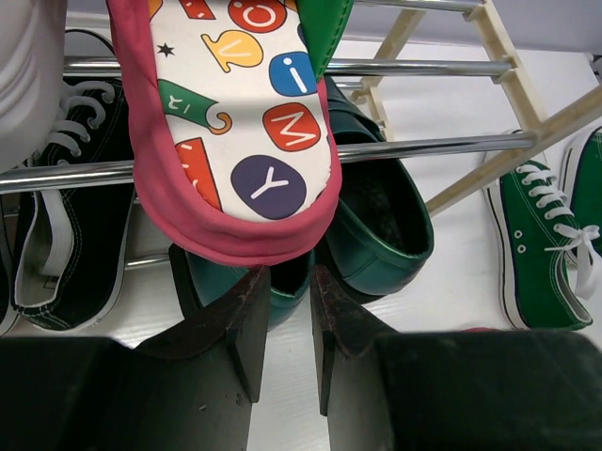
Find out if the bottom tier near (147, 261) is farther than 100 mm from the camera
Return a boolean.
True
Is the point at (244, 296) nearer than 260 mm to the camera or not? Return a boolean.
True
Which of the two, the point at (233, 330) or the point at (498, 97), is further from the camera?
The point at (498, 97).
